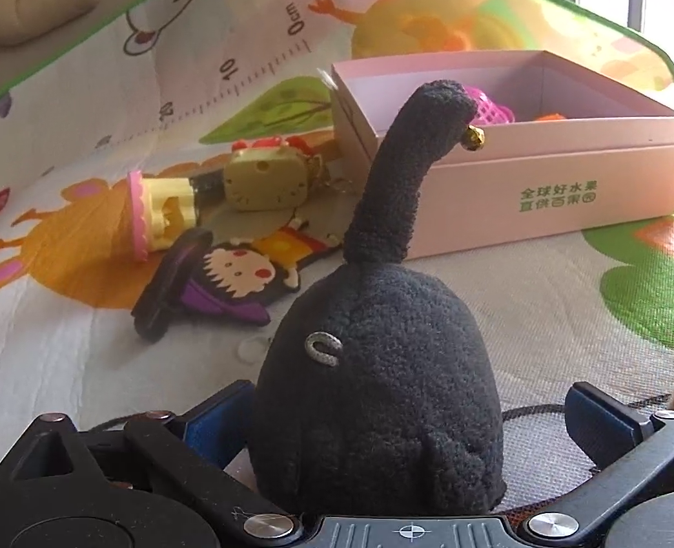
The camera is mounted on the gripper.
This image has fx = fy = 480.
* **the point at (609,413) compared to the point at (257,42), nearer:** The point at (609,413).
* **the point at (569,207) compared to the point at (249,225), nearer:** The point at (569,207).
* **the point at (145,254) compared to the point at (186,439), nearer:** The point at (186,439).
* **the point at (495,203) camera depth:** 23.5cm.
* **d(the point at (609,413), the point at (145,254)):** 25.2cm.
* **estimated 3D distance, the point at (569,207) to the point at (257,42):** 45.9cm.
* **Distance (the point at (495,203), the point at (186,439)):** 19.1cm.
